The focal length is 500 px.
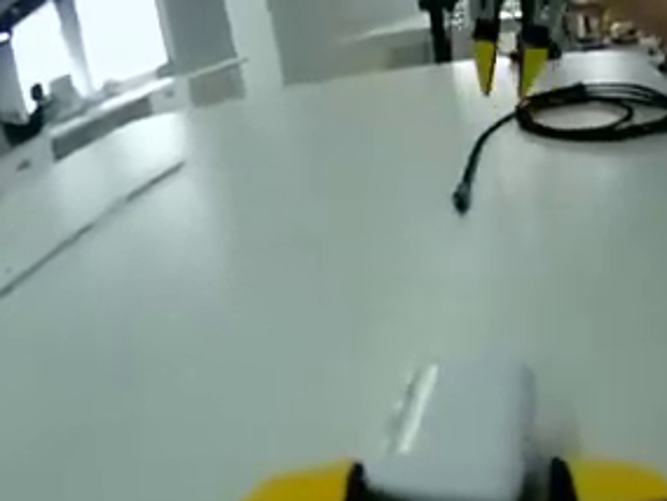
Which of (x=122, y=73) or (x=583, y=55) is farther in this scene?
(x=122, y=73)

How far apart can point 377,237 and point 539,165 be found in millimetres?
135

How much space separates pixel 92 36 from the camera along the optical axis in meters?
5.615

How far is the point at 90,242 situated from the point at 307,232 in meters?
0.250

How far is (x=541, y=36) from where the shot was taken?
36.0 centimetres

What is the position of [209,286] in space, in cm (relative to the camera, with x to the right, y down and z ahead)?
(-7.4, 2.1, 28.6)

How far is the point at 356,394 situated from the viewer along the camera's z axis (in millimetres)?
178

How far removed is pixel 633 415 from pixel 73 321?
315 millimetres

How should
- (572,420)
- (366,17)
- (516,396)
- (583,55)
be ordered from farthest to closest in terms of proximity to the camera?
1. (366,17)
2. (583,55)
3. (572,420)
4. (516,396)

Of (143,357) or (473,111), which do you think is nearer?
(143,357)

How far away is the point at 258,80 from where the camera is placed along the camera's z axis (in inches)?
180.58

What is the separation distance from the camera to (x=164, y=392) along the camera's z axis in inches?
8.20

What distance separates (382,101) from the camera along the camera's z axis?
63.8 centimetres

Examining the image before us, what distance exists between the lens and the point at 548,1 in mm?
356

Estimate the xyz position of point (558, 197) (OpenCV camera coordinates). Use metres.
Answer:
(0.133, -0.032, 0.271)

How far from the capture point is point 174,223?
406mm

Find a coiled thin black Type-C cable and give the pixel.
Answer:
(593, 111)

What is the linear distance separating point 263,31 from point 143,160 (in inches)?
172.64
